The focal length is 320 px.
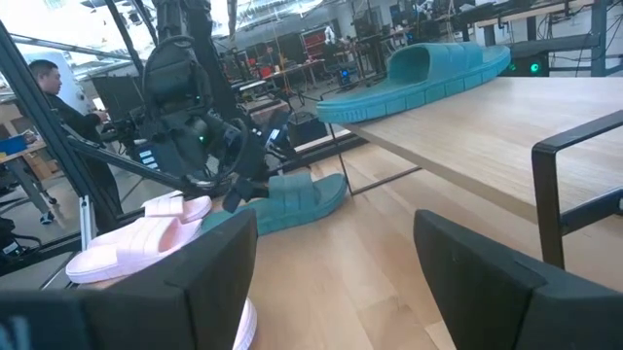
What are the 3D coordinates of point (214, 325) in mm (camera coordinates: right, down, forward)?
(-21, 33, 68)

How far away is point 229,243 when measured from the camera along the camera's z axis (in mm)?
76

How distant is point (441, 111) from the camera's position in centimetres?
33.5

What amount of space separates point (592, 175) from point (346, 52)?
435.4 cm

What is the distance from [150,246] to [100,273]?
9.6 centimetres

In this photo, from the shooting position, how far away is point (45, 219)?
312.7 cm

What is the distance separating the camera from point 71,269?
0.507 m

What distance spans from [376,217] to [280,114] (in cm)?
21.7

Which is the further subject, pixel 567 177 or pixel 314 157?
pixel 314 157

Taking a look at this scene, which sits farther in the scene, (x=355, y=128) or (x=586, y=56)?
(x=586, y=56)

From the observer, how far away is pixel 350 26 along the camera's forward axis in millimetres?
4102

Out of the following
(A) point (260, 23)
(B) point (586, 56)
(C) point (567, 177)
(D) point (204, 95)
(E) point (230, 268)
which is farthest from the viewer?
(A) point (260, 23)

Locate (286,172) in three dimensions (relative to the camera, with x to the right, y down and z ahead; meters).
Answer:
(-0.059, -0.005, 0.776)

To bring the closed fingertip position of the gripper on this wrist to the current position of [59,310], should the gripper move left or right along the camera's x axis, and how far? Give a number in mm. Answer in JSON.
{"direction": "left", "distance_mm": 37}

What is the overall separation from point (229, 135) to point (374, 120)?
211mm

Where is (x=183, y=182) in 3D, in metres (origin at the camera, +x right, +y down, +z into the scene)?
(-0.310, 0.019, 0.769)

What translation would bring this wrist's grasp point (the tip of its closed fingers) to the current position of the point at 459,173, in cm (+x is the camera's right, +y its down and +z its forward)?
(8.4, -1.9, 9.0)

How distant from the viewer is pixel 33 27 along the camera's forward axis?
10.801 feet

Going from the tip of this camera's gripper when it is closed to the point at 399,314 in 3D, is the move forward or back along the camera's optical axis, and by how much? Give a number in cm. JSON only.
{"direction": "forward", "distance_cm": 19.6}

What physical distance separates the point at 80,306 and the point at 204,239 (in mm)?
45

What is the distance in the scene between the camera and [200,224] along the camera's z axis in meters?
0.587

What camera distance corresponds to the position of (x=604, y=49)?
2.577 meters

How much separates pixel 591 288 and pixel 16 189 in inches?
184.36

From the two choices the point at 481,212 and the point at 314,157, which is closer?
the point at 481,212

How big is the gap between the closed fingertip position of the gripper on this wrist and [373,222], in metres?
0.370

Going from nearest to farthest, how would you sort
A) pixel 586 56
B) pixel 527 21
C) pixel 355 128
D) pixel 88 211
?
pixel 355 128
pixel 88 211
pixel 586 56
pixel 527 21

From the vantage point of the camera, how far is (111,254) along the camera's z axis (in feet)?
1.723
